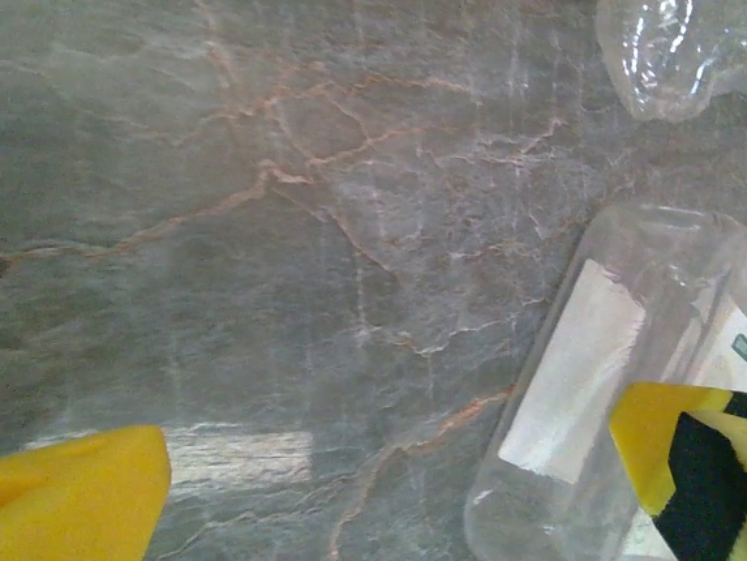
Question: How far away does the white label @ <561, 416> sit from the point where this was shot in mm? Format: JSON
Answer: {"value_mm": 192}

Question: How far from the tips of my gripper is the bottle @ <696, 322> in mm? Format: JSON
Answer: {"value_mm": 116}

Question: Would the gripper have to move left or right to meet the white label @ <561, 416>? Format: JSON
Answer: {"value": "right"}

